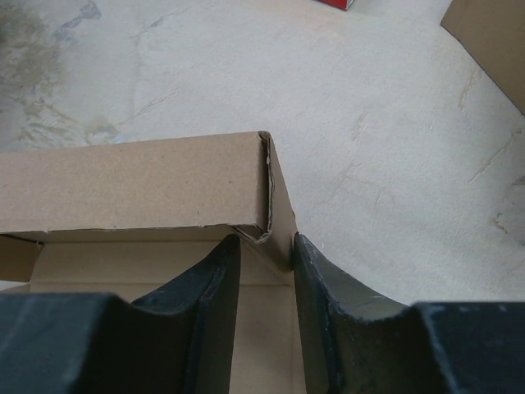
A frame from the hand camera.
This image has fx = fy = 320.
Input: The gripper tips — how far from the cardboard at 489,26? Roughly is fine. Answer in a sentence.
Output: From the fingertips, the distance to the cardboard at 489,26 comes to 0.22 metres.
